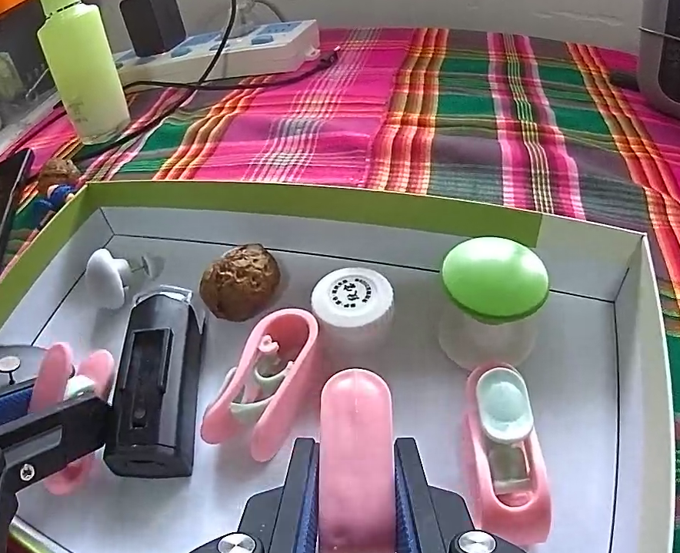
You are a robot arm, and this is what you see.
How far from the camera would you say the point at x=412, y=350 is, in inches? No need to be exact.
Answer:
6 in
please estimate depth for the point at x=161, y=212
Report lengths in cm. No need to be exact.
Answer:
20 cm
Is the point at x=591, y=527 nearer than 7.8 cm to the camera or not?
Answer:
no
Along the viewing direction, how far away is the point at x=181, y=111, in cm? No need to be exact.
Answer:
33 cm
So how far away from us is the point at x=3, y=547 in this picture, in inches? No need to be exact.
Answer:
3 in
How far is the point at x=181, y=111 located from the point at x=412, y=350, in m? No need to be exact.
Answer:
0.28 m
